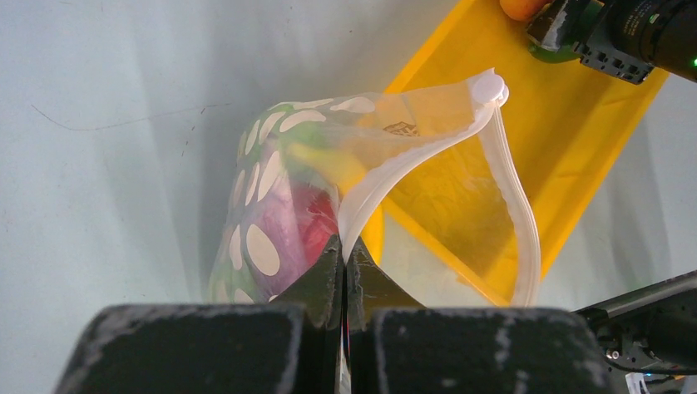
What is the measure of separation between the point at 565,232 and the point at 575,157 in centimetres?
11.2

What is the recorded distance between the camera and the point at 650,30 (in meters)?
0.283

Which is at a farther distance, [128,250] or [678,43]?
[128,250]

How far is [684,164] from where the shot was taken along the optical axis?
50.6 centimetres

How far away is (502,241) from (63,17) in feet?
1.631

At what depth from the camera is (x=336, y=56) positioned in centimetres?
38.3

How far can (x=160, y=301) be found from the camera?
0.330 metres

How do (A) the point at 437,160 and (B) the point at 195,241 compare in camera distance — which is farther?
(A) the point at 437,160

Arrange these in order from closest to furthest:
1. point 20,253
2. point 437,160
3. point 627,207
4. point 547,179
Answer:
point 20,253 < point 437,160 < point 547,179 < point 627,207

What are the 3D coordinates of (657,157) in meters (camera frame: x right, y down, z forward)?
(0.434, -0.055, 0.494)

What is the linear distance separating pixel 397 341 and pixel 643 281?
0.606 meters

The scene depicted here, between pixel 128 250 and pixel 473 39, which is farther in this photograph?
pixel 473 39

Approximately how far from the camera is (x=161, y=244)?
332mm

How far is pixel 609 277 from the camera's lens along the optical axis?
46.5 centimetres

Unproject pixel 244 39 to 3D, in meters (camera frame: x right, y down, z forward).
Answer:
(-0.105, -0.159, 0.360)

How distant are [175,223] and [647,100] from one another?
1.759 ft

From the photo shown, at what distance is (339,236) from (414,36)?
0.349 metres

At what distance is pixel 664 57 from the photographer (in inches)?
10.83

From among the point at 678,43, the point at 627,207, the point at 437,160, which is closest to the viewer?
the point at 678,43

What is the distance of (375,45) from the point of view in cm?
39.5

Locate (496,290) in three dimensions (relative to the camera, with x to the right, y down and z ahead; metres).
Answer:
(0.168, 0.106, 0.401)

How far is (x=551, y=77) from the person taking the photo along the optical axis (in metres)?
0.450

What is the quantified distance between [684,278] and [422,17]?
1.679ft
